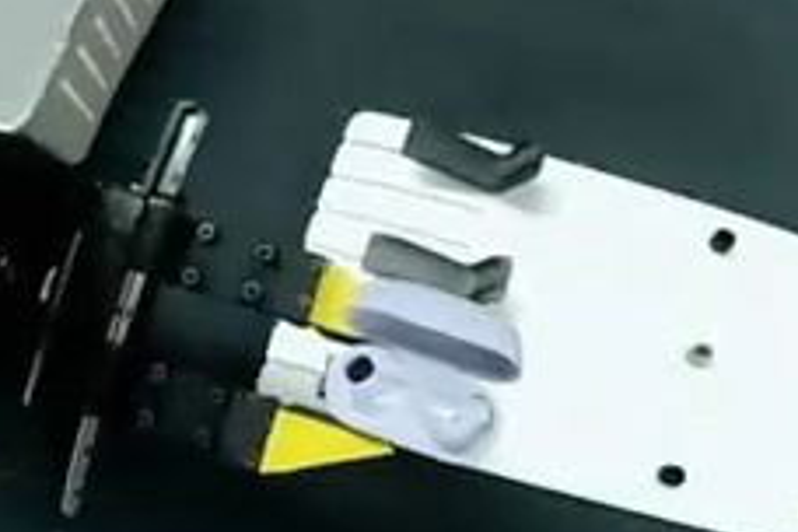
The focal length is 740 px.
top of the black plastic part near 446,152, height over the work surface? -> 3.6 centimetres
